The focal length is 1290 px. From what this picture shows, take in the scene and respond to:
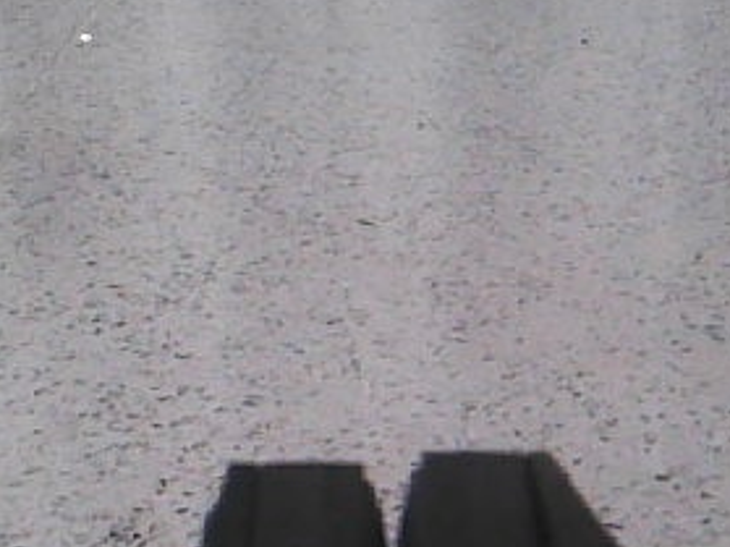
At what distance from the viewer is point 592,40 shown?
19.20 inches

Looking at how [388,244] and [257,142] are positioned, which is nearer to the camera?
[388,244]

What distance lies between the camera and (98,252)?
1.130 feet

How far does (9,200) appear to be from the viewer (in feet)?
1.223

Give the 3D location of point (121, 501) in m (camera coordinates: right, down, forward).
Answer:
(-0.047, 0.044, 0.254)

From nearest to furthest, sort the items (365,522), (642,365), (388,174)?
(365,522)
(642,365)
(388,174)

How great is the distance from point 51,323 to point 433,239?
0.103m

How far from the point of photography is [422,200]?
0.368 meters

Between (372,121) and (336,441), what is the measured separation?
174 mm

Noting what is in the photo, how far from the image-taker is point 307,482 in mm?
103

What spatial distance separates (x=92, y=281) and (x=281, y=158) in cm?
8.7

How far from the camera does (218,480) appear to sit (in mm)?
258

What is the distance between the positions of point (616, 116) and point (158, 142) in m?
0.149

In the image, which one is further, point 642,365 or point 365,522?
point 642,365

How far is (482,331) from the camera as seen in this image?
30.5 centimetres

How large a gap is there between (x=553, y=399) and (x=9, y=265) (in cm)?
14.8

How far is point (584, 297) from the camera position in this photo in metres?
0.319

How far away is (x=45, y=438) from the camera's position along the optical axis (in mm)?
273

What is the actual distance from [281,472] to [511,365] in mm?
193

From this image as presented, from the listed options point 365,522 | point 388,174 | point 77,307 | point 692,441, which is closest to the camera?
point 365,522

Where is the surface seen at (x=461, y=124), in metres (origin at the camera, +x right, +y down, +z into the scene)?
(0.032, -0.049, 0.418)

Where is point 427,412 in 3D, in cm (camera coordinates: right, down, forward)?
(1.3, 3.0, 27.8)

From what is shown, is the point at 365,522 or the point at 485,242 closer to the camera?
the point at 365,522
